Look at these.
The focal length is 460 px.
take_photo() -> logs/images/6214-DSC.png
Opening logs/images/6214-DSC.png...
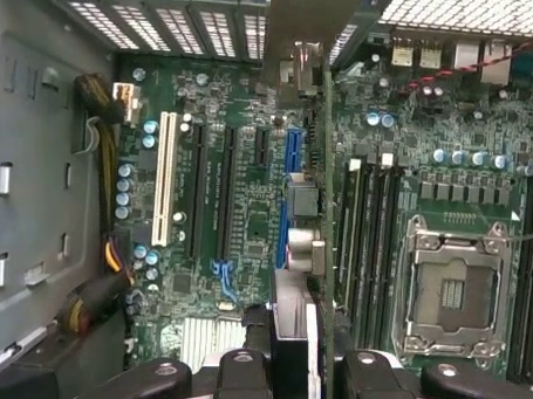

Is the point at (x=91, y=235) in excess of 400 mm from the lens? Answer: no
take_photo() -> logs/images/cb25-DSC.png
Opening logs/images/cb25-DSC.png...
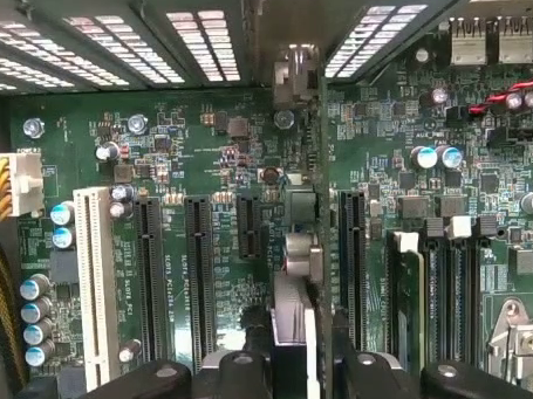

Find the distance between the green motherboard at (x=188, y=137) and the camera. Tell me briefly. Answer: 185 mm from the camera.
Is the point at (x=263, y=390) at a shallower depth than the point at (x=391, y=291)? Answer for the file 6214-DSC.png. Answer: yes
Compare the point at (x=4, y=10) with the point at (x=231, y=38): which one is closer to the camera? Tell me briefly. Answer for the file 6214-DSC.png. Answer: That would be the point at (x=4, y=10).
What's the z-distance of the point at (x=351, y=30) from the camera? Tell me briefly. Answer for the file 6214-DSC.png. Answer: Around 220 mm.
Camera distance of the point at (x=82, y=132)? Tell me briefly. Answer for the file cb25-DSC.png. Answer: The depth is 184 mm.
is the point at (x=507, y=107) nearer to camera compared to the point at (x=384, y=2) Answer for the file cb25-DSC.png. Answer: no
